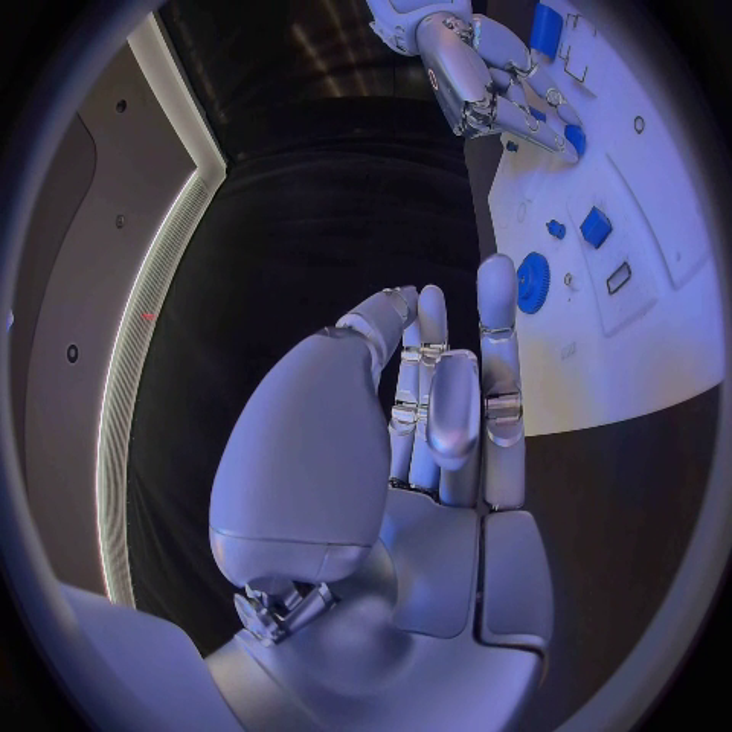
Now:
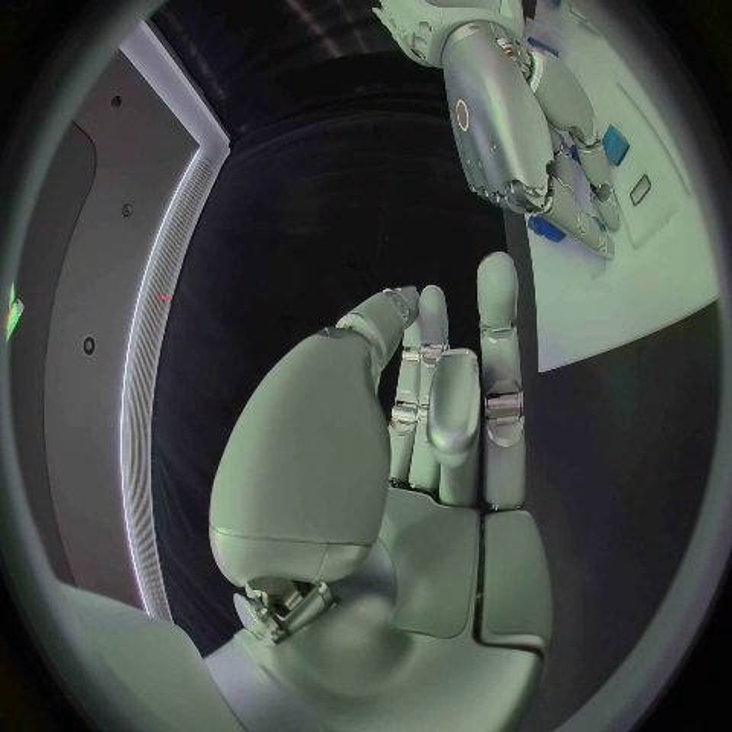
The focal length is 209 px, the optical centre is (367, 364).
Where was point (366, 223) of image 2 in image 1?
[351, 269]
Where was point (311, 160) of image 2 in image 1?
[303, 199]
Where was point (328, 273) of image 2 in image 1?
[311, 317]
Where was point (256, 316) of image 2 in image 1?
[239, 351]
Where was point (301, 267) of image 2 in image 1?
[285, 307]
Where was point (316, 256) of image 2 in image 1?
[300, 298]
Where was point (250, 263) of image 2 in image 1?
[237, 295]
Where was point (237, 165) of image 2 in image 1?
[231, 191]
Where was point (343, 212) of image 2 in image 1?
[330, 256]
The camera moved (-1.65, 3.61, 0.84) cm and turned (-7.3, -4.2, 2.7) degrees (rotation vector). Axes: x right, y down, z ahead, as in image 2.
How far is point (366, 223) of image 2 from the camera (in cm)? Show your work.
Same point in image 1: (351, 269)
Lens distortion: too large to triangulate
Depth by eye ≈ 65.6 cm
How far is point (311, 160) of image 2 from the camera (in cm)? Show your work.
Same point in image 1: (303, 199)
Lens distortion: too large to triangulate
Depth by eye ≈ 73.3 cm
